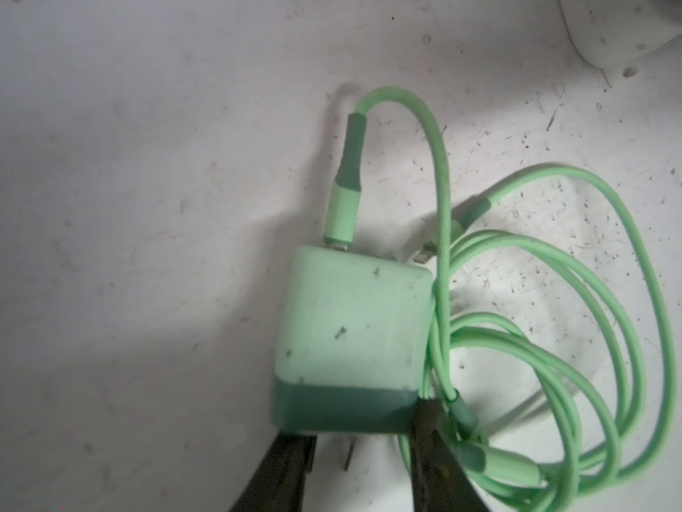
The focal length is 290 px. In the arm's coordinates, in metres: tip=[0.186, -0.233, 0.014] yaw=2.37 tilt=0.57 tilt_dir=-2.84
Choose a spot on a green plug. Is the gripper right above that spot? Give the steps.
Green plug: pixel (350, 327)
Spot straight below the gripper: (347, 405)
Offset right in the picture ~ -0.007 m
Offset up in the picture ~ 0.031 m
Picture right, in the arm's axes = (cos(yaw), sin(yaw)) = (cos(2.37), sin(2.37)) = (-0.717, 0.697)
Picture up, in the arm's axes = (-sin(yaw), cos(yaw)) = (-0.697, -0.717)
Move = offset right * picture right + offset up * picture up = -0.007 * (-0.717, 0.697) + 0.031 * (-0.697, -0.717) = (-0.017, -0.027) m
Target = tip + move = (0.186, -0.233) + (-0.017, -0.027) = (0.169, -0.260) m
Distance to move = sqrt((-0.017)**2 + (-0.027)**2) = 0.032 m
Lined up (within 0.02 m)? 0.032 >= 0.02, so no
